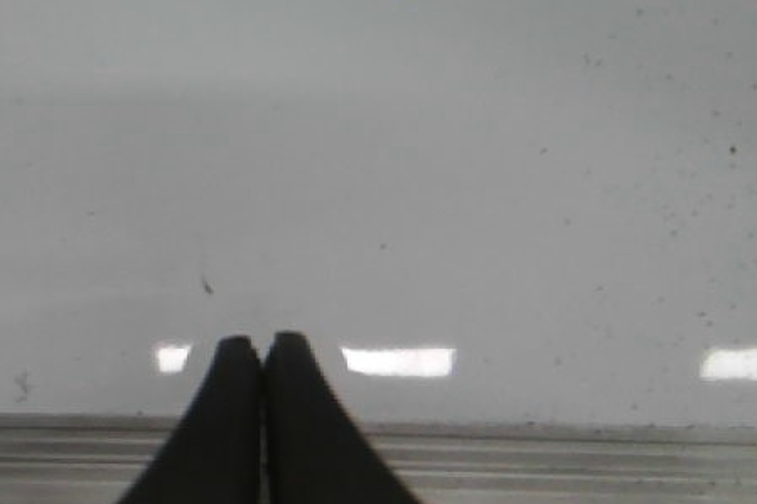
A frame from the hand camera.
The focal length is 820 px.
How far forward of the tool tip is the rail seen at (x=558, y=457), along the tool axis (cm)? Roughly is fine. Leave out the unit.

3

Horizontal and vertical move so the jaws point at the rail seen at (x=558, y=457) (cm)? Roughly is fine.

right 6, down 4

